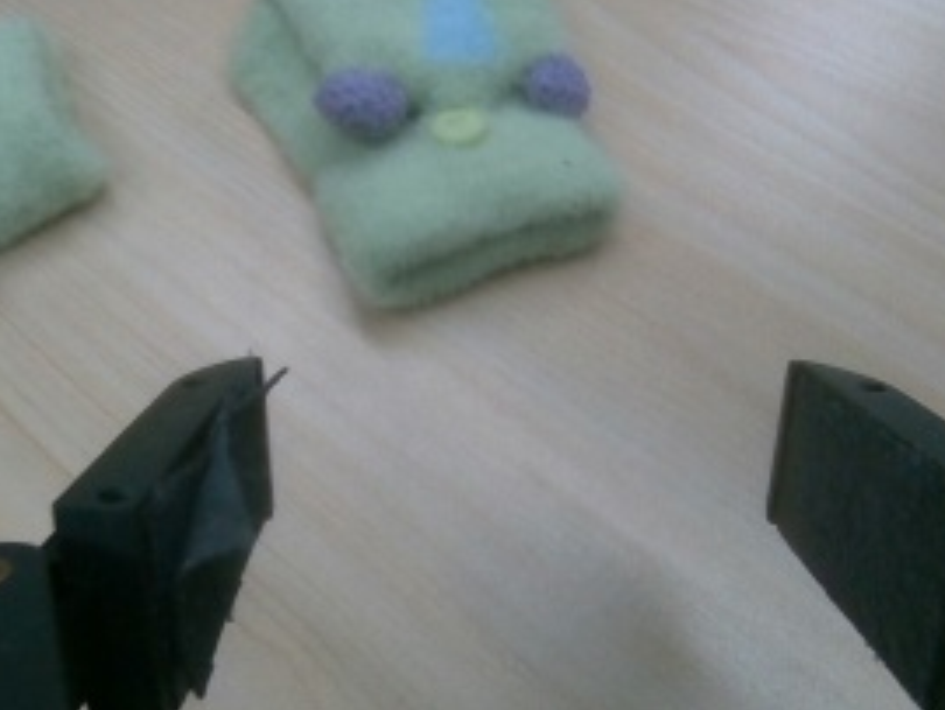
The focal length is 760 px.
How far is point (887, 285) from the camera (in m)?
0.160
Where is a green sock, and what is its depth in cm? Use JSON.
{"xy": [407, 78], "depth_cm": 16.1}
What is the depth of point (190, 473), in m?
0.074
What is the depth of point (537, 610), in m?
0.131
